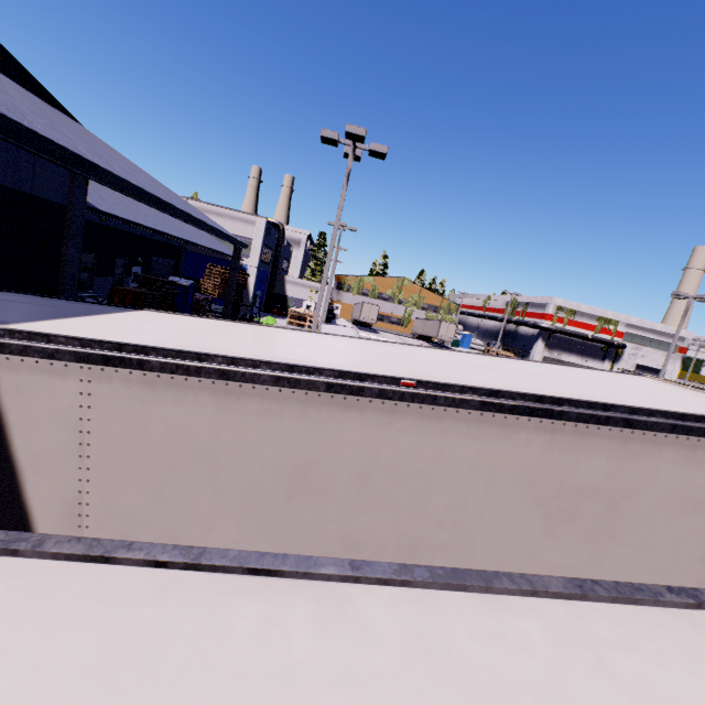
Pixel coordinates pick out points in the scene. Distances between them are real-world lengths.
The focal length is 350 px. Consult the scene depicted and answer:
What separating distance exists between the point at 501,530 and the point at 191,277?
39.1 metres

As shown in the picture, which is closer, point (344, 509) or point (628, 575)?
point (344, 509)

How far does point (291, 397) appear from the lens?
3.25 metres

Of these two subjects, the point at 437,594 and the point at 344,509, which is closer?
the point at 437,594

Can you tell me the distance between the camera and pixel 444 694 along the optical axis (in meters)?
0.69

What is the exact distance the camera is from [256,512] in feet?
11.3

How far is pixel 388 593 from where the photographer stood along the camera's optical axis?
91 cm

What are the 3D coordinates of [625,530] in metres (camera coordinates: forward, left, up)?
(3.70, -2.86, -1.87)

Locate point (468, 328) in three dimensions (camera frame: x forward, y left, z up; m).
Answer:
(78.12, -25.76, 5.25)

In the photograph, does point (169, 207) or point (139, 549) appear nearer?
point (139, 549)

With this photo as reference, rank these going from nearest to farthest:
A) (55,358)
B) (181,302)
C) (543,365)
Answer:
(55,358)
(543,365)
(181,302)

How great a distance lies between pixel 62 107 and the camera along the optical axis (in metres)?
11.2

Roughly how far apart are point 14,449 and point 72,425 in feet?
1.88

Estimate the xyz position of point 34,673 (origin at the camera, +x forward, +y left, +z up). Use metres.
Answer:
(0.63, 0.57, -0.57)

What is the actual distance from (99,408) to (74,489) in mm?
853

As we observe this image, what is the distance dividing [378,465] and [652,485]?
286 centimetres

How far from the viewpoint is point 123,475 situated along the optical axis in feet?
10.8

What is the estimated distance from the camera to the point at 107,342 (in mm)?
3062

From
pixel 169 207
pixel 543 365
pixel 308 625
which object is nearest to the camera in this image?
pixel 308 625

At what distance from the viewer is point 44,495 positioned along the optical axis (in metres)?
3.29

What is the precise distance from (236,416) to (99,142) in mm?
11319

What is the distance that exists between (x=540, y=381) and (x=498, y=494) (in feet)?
4.96

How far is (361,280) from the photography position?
6588 centimetres
